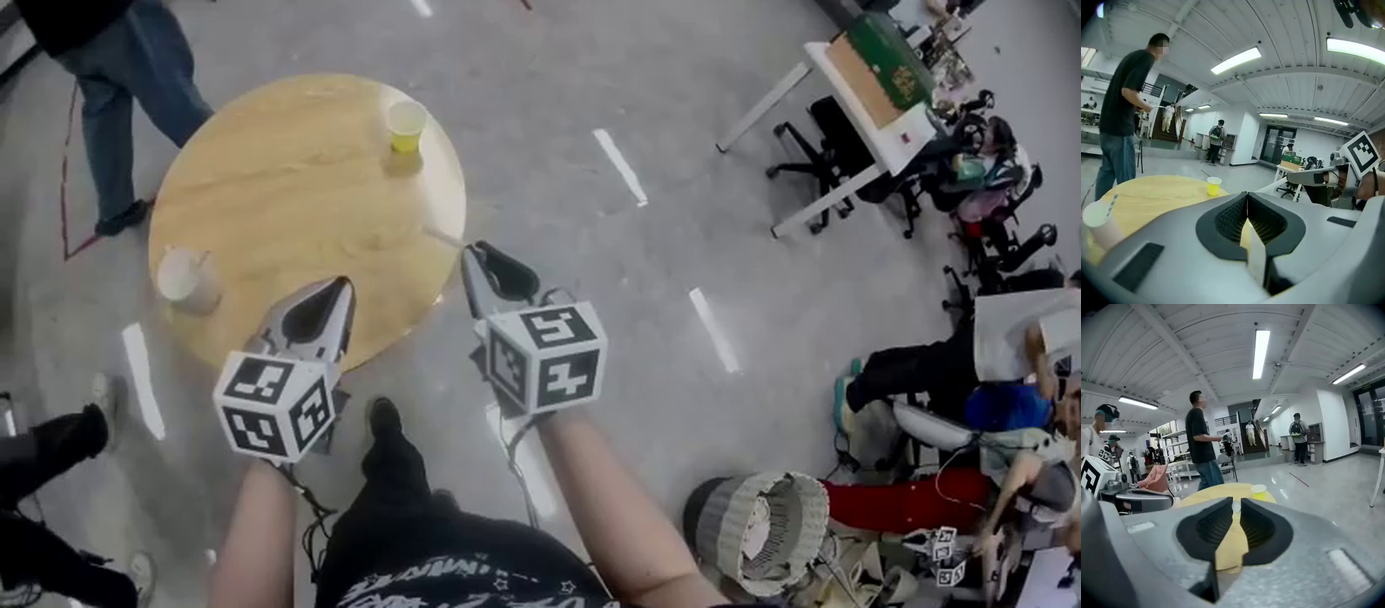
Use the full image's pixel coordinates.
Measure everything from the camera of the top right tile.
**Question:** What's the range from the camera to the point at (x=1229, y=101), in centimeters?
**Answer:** Around 402.7 cm

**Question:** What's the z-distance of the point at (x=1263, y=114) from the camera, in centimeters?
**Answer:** Around 359.7 cm

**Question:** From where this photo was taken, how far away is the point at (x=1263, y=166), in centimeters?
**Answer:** Around 490.1 cm

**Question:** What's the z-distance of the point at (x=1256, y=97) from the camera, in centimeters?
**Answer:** Around 303.1 cm

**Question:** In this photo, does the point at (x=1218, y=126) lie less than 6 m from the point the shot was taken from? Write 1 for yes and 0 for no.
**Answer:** 1

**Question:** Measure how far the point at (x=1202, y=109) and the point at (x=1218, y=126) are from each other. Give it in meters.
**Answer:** Around 3.689 m

